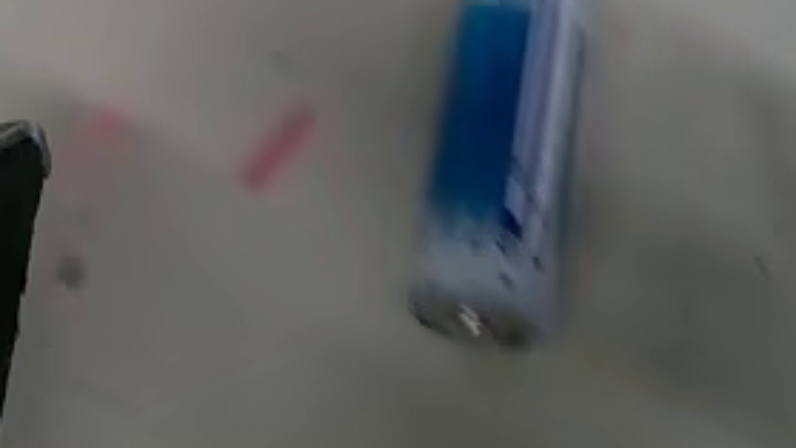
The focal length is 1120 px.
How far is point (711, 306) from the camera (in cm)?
10.7
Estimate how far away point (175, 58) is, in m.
0.126
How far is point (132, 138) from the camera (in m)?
0.121
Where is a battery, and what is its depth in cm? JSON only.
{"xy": [497, 204], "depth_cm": 11.2}
